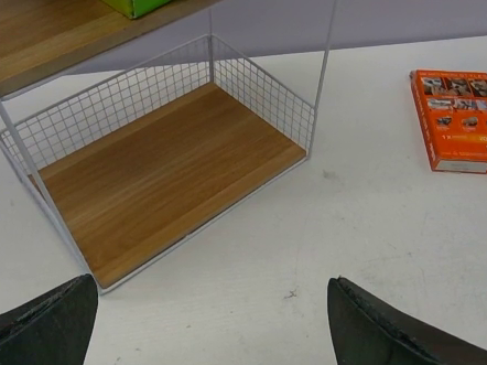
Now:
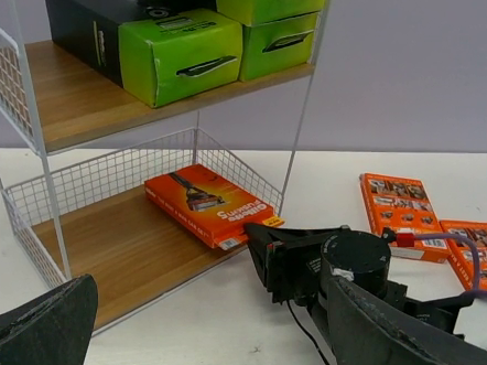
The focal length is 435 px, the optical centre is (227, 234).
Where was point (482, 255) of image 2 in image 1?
out of view
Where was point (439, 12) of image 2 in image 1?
out of view
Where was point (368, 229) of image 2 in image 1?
[421, 141]
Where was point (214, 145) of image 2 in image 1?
[231, 53]
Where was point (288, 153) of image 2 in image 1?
[320, 55]
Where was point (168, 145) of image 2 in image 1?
[178, 59]
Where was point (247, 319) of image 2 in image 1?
[280, 259]
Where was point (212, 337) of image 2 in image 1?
[241, 283]
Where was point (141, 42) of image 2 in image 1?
out of view
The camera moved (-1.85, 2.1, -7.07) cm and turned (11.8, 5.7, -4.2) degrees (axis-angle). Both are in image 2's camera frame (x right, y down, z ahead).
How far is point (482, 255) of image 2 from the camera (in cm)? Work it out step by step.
Same point in image 1: out of view, so can't triangulate
Estimated depth ≈ 60.7 cm
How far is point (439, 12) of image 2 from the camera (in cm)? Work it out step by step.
Same point in image 1: out of view, so can't triangulate
Estimated depth ≈ 66.1 cm
